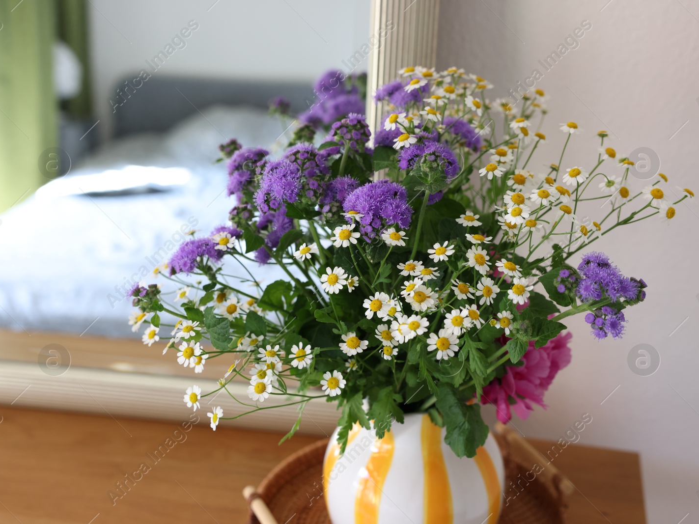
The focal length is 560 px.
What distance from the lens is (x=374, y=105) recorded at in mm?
772

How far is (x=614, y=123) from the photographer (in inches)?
32.9

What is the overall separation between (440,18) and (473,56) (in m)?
0.07

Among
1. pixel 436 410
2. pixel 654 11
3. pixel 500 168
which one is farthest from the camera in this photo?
pixel 654 11

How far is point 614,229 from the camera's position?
0.88 m

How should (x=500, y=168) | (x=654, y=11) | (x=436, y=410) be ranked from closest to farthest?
(x=500, y=168) → (x=436, y=410) → (x=654, y=11)

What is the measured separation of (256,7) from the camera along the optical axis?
82cm

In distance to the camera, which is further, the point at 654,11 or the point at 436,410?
the point at 654,11

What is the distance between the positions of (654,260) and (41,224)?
37.9 inches

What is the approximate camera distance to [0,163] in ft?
2.97

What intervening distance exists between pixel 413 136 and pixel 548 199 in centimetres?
12

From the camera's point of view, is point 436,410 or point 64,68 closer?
point 436,410

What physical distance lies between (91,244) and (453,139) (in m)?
0.61

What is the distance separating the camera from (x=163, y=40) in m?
0.84

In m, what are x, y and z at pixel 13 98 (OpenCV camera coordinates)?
(-0.54, -0.26, 0.89)

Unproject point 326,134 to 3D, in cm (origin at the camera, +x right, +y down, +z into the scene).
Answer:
(-3, -17, 76)

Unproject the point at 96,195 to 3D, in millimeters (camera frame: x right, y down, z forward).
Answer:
(-395, -103, 876)

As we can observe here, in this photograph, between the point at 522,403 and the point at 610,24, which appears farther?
the point at 610,24

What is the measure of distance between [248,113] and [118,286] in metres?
0.34

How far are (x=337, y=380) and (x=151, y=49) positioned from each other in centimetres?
62

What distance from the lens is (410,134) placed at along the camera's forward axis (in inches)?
18.8

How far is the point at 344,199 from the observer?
1.51 ft

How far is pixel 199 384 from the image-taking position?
88 cm
